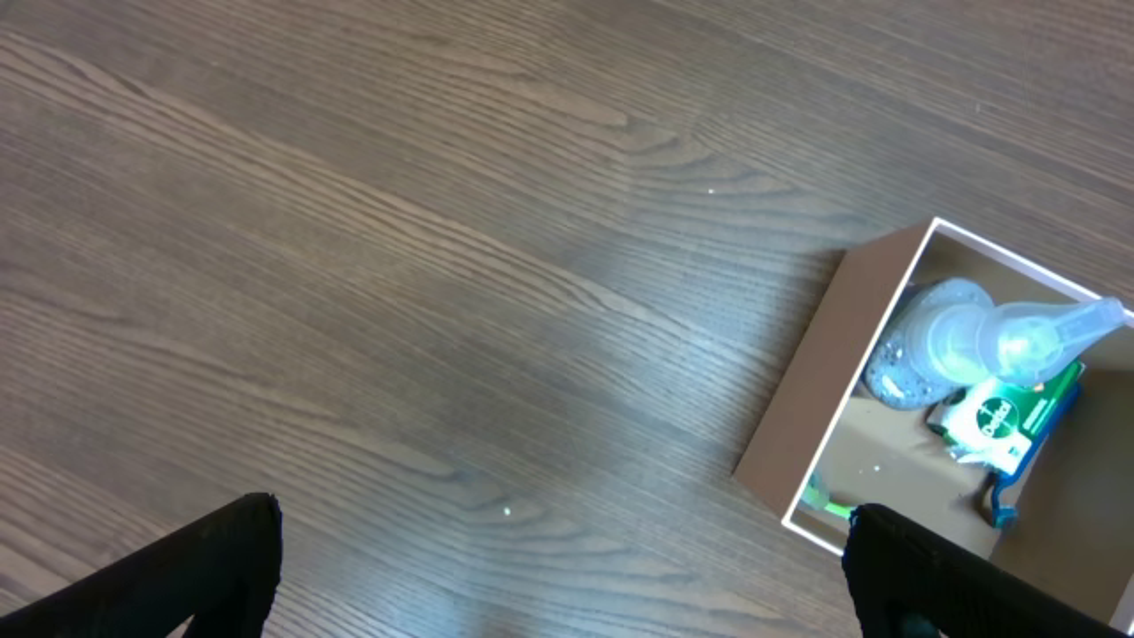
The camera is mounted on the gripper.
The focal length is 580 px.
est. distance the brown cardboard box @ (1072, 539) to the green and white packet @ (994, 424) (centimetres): 7.6
